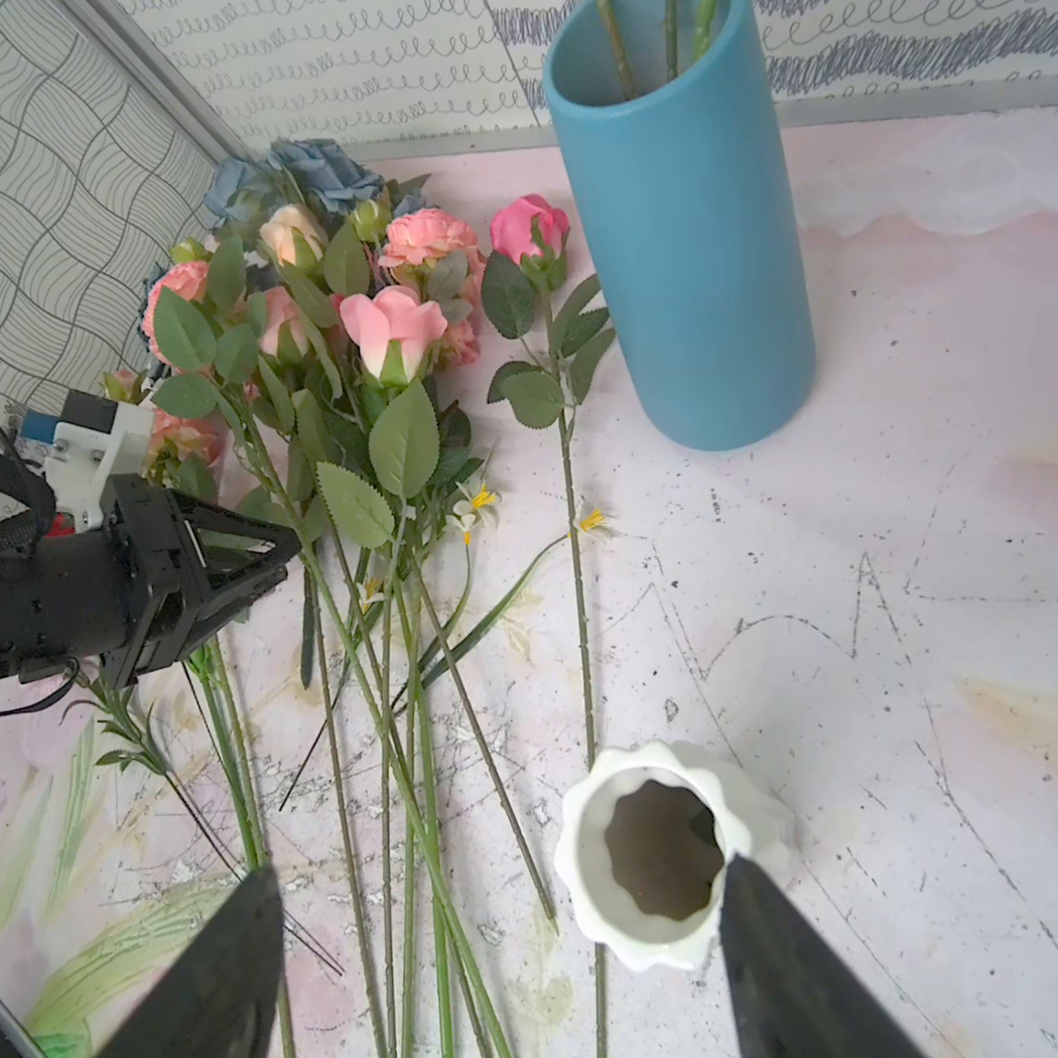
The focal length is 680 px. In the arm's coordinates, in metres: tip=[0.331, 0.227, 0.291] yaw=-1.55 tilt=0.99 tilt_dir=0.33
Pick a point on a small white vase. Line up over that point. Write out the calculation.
Small white vase: at (673, 765)
Where the gripper would land: (663, 889)
Error right in the image: about 0.009 m
Error up in the image: about 0.028 m
Image right, in the arm's axes = (cos(yaw), sin(yaw)) = (cos(-1.55), sin(-1.55)) = (0.021, -1.000)
Image up, in the arm's axes = (-sin(yaw), cos(yaw)) = (1.000, 0.021)
Move = error right * image right + error up * image up = 0.009 * (0.021, -1.000) + 0.028 * (1.000, 0.021) = (0.028, -0.008) m
Target = tip + move = (0.331, 0.227) + (0.028, -0.008) = (0.359, 0.219) m
Length of the move = sqrt(0.028^2 + (-0.008)^2) = 0.029 m
Already lined up (within 0.02 m)? 0.029 >= 0.02, so no
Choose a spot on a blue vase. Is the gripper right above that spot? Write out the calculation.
Blue vase: at (673, 160)
Where the gripper would land: (663, 889)
Error right in the image: about 0.032 m
Error up in the image: about 0.208 m
Image right, in the arm's axes = (cos(yaw), sin(yaw)) = (cos(-1.55), sin(-1.55)) = (0.021, -1.000)
Image up, in the arm's axes = (-sin(yaw), cos(yaw)) = (1.000, 0.021)
Move = error right * image right + error up * image up = 0.032 * (0.021, -1.000) + 0.208 * (1.000, 0.021) = (0.209, -0.028) m
Target = tip + move = (0.331, 0.227) + (0.209, -0.028) = (0.540, 0.199) m
Length of the move = sqrt(0.209^2 + (-0.028)^2) = 0.211 m
Lined up (within 0.02 m)? 0.211 >= 0.02, so no
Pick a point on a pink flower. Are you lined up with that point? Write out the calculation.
Pink flower: at (384, 319)
Where the gripper would land: (663, 889)
Error right in the image: about -0.151 m
Error up in the image: about 0.281 m
Image right, in the arm's axes = (cos(yaw), sin(yaw)) = (cos(-1.55), sin(-1.55)) = (0.021, -1.000)
Image up, in the arm's axes = (-sin(yaw), cos(yaw)) = (1.000, 0.021)
Move = error right * image right + error up * image up = -0.151 * (0.021, -1.000) + 0.281 * (1.000, 0.021) = (0.278, 0.157) m
Target = tip + move = (0.331, 0.227) + (0.278, 0.157) = (0.609, 0.384) m
Length of the move = sqrt(0.278^2 + 0.157^2) = 0.319 m
Lined up (within 0.02 m)? 0.319 >= 0.02, so no
